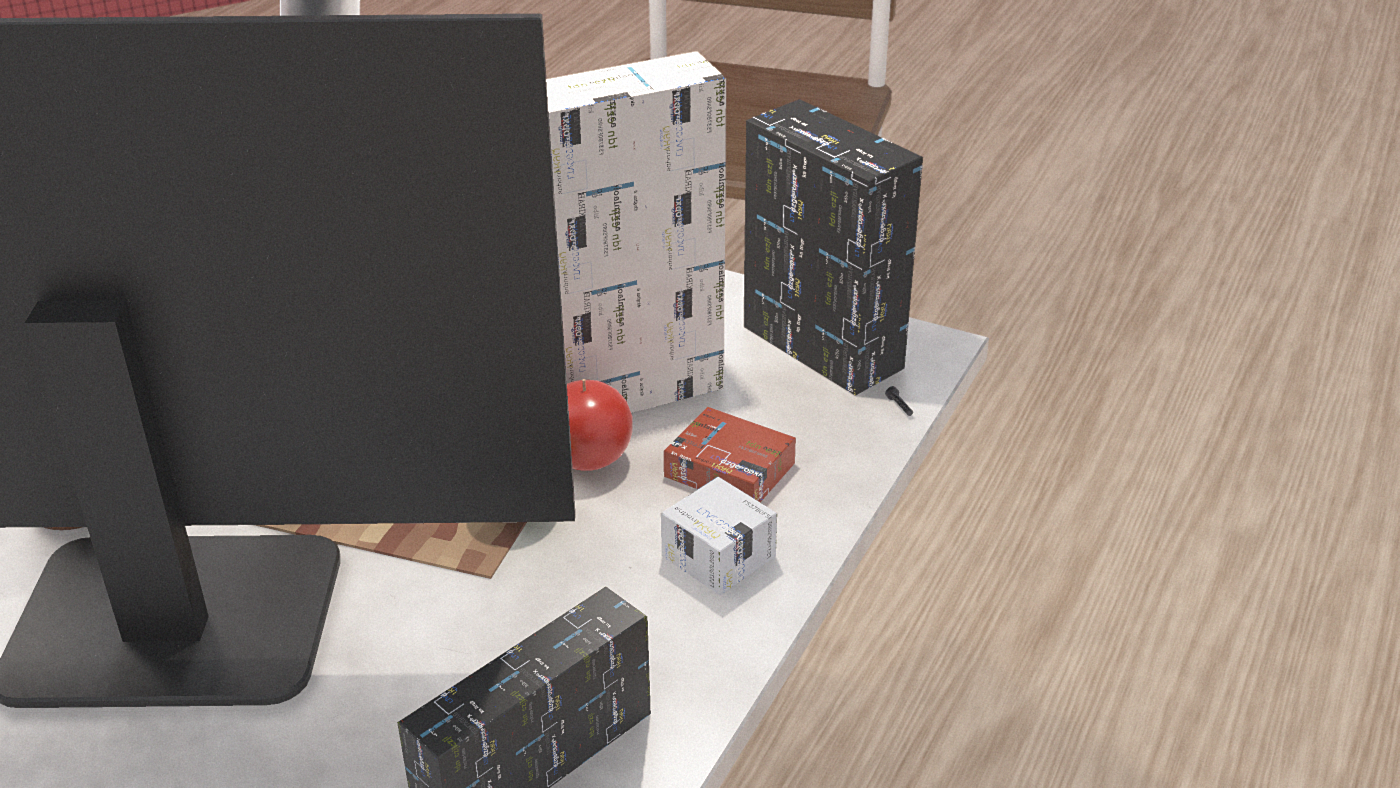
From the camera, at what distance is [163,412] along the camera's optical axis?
1.023 meters

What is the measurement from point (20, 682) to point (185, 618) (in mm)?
117

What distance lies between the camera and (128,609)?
108.9cm

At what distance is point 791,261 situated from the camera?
4.444 feet

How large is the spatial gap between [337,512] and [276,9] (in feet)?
10.833

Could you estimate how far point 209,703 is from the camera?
106.7 centimetres

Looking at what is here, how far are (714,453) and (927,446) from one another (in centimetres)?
19.8

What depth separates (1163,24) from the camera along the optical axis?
3.968 m

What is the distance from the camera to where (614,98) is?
116.5 cm

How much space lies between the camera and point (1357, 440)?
8.416 feet

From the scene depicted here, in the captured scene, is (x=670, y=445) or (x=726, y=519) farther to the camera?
(x=670, y=445)

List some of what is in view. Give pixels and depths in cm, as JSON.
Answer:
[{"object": "box", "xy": [829, 243], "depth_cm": 130.5}]

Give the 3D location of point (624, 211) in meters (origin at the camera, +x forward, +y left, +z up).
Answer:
(1.222, 0.059, 0.143)

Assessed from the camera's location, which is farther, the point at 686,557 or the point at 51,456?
the point at 686,557

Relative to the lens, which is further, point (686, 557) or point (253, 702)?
point (686, 557)

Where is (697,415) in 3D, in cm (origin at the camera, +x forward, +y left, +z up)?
(133.9, 0.2, -1.8)

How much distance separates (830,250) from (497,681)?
20.17 inches

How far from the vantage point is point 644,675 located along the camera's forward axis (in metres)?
1.036
